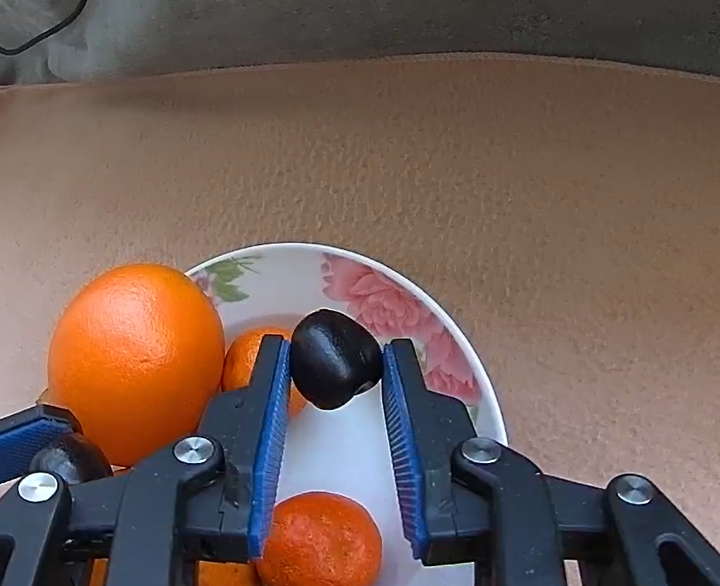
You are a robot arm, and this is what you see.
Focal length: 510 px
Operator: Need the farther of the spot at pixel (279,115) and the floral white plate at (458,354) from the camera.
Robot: spot at pixel (279,115)
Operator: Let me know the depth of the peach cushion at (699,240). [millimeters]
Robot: 163
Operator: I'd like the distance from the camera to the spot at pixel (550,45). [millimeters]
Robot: 194
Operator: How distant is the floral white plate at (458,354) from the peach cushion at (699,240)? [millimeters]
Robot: 105
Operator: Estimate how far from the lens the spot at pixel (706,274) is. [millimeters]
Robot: 159
